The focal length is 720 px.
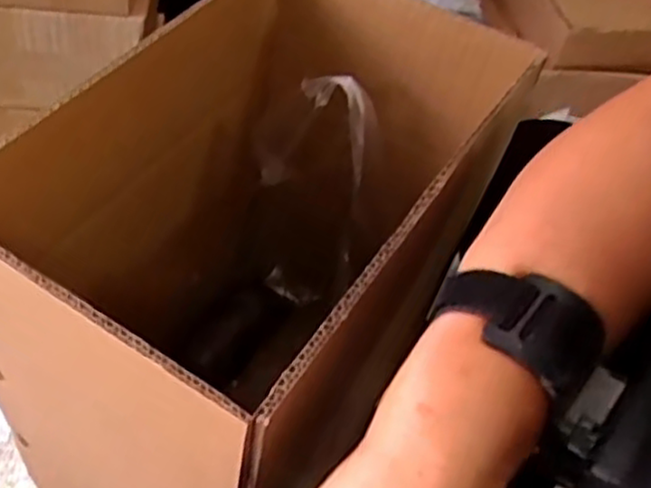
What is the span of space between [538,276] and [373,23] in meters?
0.281

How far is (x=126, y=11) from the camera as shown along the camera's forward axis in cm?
79.3

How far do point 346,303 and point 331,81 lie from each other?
220 millimetres

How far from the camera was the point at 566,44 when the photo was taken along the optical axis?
851mm

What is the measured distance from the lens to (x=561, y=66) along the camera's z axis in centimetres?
88.0

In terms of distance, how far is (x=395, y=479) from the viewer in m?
0.222

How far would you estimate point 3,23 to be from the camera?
0.781 metres

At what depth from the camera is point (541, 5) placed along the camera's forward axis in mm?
915

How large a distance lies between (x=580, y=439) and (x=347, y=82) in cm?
29.3

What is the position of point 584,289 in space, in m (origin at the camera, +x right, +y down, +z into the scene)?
(0.089, 0.016, 0.266)

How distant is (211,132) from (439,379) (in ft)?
1.114

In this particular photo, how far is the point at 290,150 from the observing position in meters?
0.548

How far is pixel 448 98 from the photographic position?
1.675 feet

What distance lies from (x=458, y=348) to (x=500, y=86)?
0.279 meters

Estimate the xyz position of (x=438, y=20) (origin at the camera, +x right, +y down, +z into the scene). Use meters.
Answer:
(0.070, -0.143, 0.470)

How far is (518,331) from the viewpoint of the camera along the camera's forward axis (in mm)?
250

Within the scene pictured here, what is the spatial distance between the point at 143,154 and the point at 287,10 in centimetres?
15.2

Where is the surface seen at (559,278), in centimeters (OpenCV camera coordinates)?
(8.1, 1.2, 26.7)
